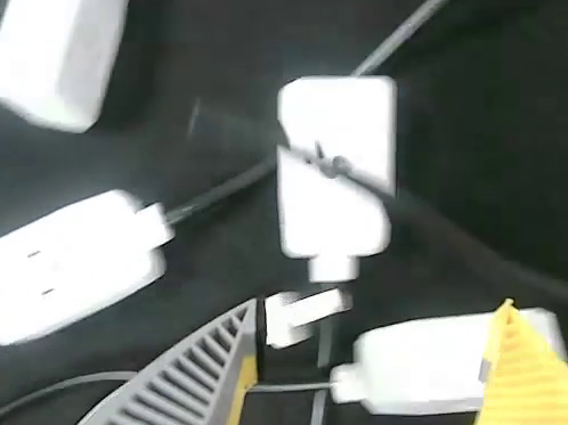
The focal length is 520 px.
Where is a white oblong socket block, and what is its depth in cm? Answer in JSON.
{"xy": [421, 368], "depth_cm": 13.4}
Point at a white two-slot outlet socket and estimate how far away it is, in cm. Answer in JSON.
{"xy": [62, 266], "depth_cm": 14.6}
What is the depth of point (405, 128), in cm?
16.0
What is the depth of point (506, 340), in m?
0.101
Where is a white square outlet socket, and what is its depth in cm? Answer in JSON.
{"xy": [337, 141], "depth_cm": 13.9}
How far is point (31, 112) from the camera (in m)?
0.157
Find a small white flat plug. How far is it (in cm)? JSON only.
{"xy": [301, 313], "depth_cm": 14.1}
